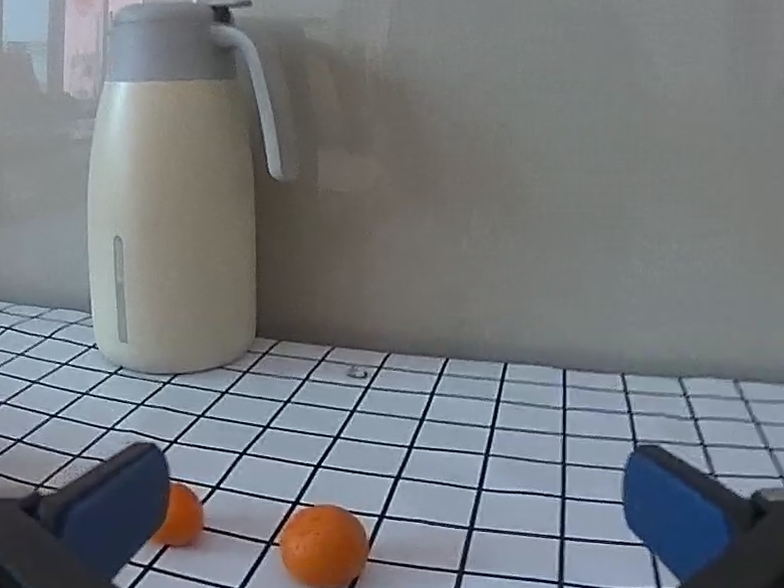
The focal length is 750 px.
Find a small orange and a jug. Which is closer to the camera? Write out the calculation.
Small orange: pixel (320, 541), depth ~ 31.4 cm
Jug: pixel (170, 155), depth ~ 51.2 cm
Compare the depths: 31.4 < 51.2
Closer: small orange
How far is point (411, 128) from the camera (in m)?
0.591
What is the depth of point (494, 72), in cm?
56.9
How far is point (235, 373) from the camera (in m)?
0.560
